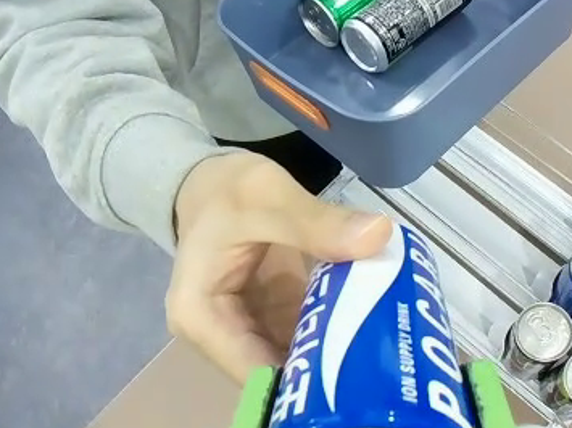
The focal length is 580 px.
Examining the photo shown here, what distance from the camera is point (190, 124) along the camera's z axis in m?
0.321

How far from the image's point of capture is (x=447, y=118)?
0.396 m

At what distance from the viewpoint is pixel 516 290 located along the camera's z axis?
0.578 metres

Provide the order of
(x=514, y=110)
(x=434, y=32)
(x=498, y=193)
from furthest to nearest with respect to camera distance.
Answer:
(x=514, y=110) > (x=498, y=193) > (x=434, y=32)

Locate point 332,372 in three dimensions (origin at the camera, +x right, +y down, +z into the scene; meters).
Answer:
(0.009, 0.033, 0.118)

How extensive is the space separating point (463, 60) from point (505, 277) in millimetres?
251

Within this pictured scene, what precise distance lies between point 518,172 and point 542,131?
0.071 metres

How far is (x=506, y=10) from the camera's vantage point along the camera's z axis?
0.476 m

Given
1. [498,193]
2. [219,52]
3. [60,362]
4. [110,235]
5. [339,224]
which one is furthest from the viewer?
[110,235]

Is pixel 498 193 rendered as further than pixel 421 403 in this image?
Yes

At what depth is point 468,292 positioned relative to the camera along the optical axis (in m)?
0.590

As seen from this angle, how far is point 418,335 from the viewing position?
0.129 meters

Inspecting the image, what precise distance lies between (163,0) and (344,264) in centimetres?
41.9

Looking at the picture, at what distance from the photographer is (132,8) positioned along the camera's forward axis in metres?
0.428

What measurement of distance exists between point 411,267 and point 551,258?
0.489 metres

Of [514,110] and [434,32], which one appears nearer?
[434,32]

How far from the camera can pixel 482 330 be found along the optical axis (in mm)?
571

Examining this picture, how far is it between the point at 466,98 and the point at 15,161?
200.2 cm

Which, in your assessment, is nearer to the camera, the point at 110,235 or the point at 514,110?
the point at 514,110

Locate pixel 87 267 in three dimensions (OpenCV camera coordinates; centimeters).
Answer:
(-63.1, 16.8, 176.6)

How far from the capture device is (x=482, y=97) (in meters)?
0.413

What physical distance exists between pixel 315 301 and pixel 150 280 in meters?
1.600

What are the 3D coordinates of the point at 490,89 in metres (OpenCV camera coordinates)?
(0.153, -0.096, 0.413)
